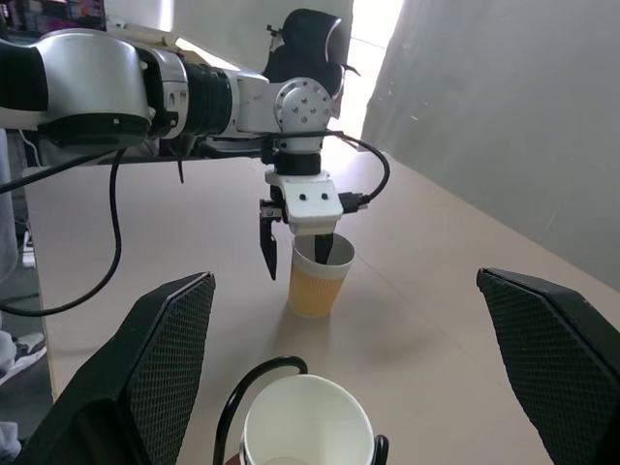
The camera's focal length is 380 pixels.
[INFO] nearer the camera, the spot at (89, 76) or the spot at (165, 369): spot at (165, 369)
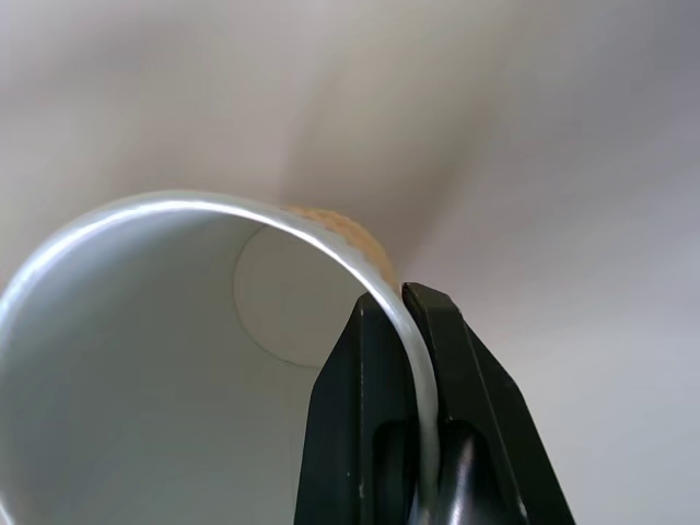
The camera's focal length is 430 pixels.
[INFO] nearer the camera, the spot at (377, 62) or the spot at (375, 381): spot at (375, 381)
